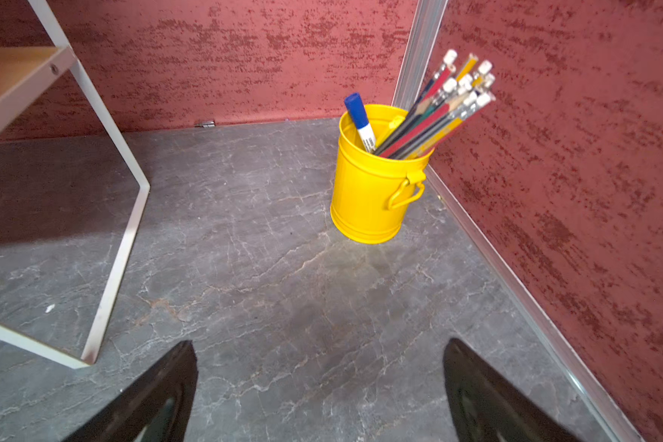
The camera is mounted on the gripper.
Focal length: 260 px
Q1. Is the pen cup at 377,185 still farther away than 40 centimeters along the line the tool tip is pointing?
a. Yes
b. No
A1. b

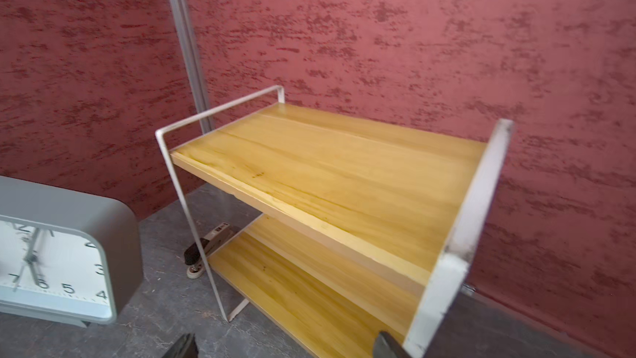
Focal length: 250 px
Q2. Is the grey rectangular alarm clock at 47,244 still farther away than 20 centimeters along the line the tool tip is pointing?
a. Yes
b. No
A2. b

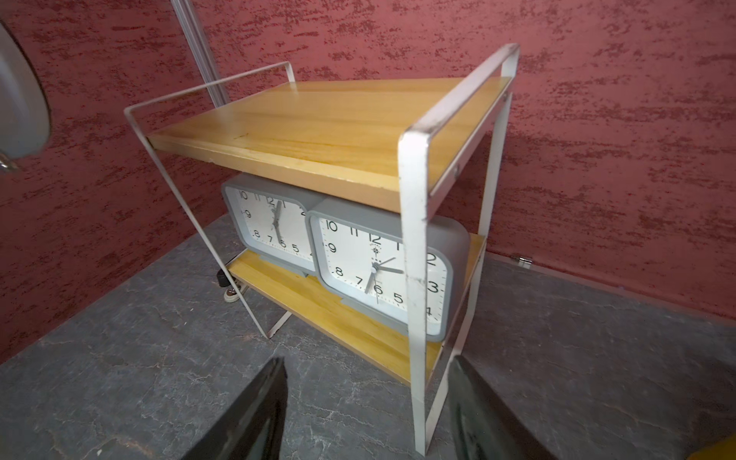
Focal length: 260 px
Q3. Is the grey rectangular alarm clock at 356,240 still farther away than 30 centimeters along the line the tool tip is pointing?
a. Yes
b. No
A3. b

